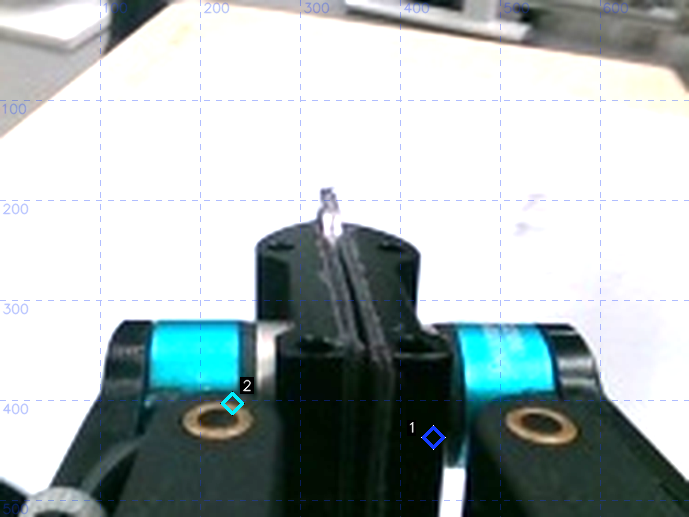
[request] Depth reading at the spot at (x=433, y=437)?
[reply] ~8.5 cm
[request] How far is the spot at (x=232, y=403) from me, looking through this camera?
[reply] ~7.3 cm
